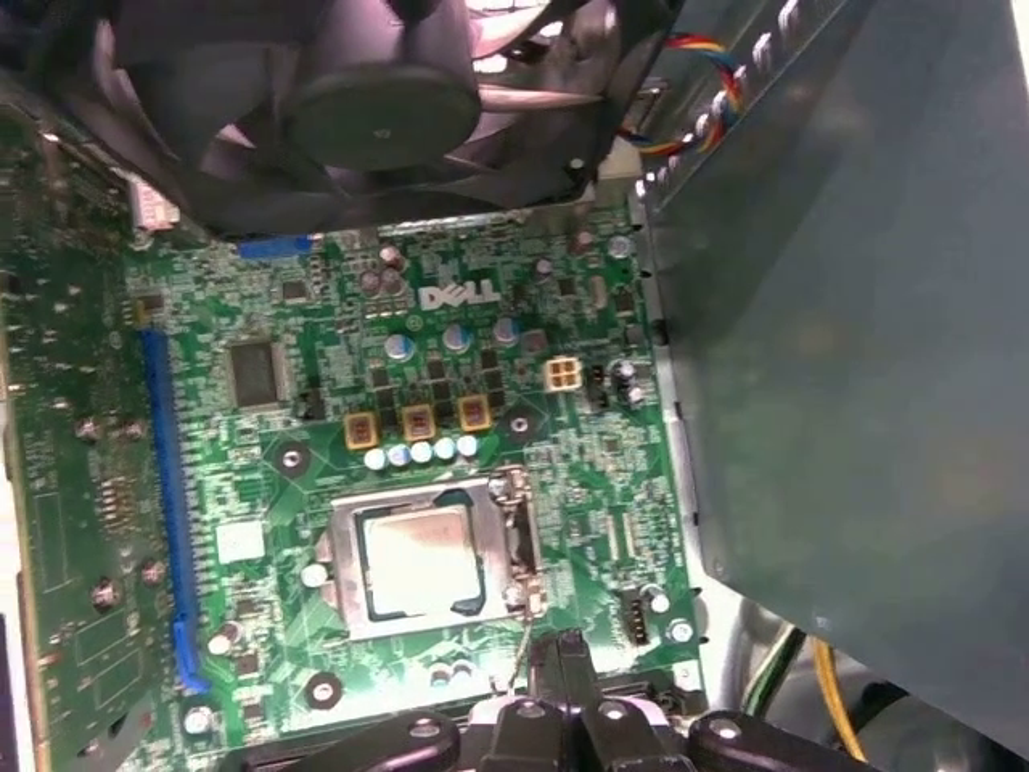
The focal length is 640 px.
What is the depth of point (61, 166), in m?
0.166
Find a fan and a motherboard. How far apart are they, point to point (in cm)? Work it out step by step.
Fan: at (277, 116), depth ≈ 11.2 cm
Motherboard: at (356, 462), depth ≈ 20.9 cm
Gap in the image plane ≈ 7.3 cm
Depth gap = 20.9 − 11.2 = 9.7 cm
Distance = √(gap in the image plane² + depth gap²) = √(7.3² + 9.7²) = 12.1 cm
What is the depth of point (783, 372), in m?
0.154
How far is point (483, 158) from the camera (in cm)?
15.5
